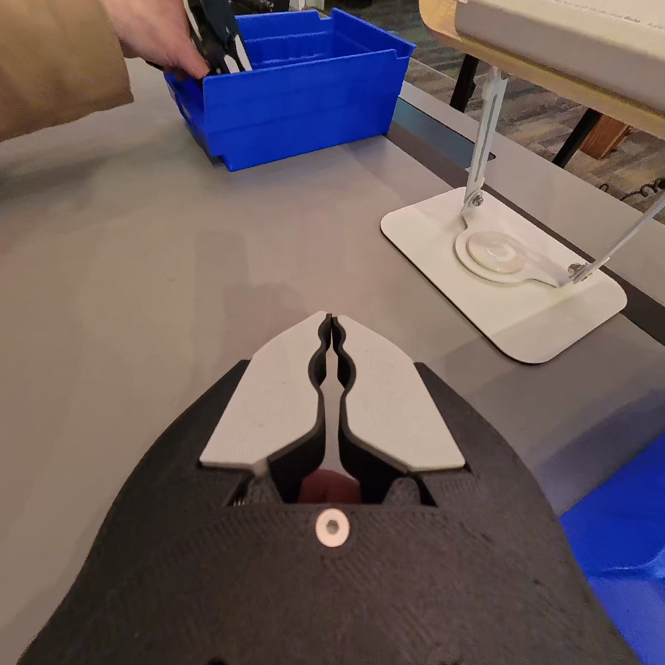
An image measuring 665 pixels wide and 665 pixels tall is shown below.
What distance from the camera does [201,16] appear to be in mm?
309

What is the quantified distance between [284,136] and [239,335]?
0.964 feet

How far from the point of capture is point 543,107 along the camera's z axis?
7.910ft

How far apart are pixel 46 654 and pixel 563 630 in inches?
2.91

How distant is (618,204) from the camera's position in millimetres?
370

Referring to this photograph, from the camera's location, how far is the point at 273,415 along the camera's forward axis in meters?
0.076

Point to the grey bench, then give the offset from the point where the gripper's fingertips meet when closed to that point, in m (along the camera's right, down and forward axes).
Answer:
[144,269], offset (-0.189, -0.055, 0.134)

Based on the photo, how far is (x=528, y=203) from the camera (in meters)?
0.364

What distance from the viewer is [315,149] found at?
0.410 m

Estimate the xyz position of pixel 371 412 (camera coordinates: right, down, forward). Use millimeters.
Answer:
(11, 22, 77)

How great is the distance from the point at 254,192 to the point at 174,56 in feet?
0.576

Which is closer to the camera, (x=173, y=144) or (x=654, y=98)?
(x=654, y=98)

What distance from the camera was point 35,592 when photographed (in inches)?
6.01

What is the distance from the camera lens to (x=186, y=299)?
26.2cm

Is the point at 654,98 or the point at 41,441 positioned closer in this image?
the point at 654,98

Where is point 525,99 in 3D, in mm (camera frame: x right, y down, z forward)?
(1712, -2066, 2479)

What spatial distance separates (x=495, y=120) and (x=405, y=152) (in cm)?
19.6
